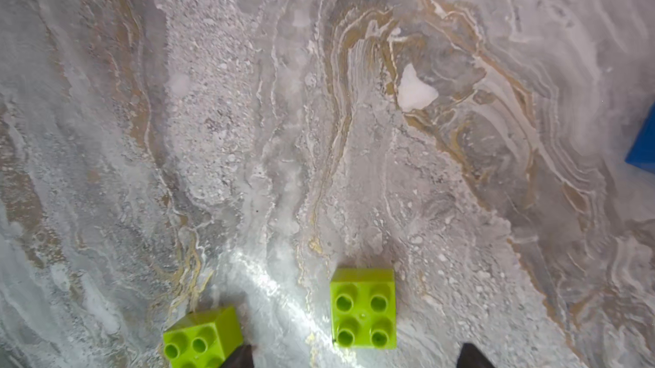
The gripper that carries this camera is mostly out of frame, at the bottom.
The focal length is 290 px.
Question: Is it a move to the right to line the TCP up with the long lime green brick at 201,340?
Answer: no

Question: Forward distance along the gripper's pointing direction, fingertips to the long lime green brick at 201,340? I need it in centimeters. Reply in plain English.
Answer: To be level with the long lime green brick at 201,340, the gripper must still advance 4.2 centimeters.

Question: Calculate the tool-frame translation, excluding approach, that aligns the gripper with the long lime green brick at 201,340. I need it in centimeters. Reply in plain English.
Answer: The alignment correction needed for the long lime green brick at 201,340 in gripper coordinates is 7.9 centimeters to the left and 4.4 centimeters down.

